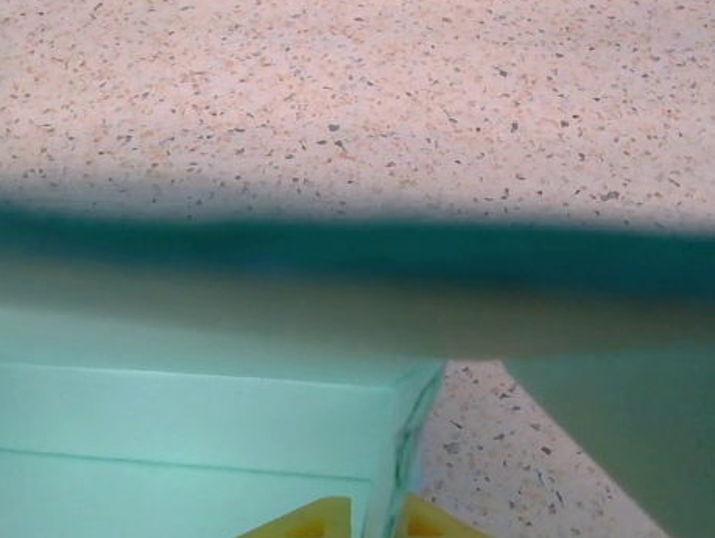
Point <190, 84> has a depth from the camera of 26.3 centimetres.
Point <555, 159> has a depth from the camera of 23.8 centimetres.
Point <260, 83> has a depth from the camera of 26.2 centimetres.
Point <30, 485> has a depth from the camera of 17.3 centimetres.
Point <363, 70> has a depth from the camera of 26.6 centimetres.
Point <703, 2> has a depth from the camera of 29.1 centimetres.
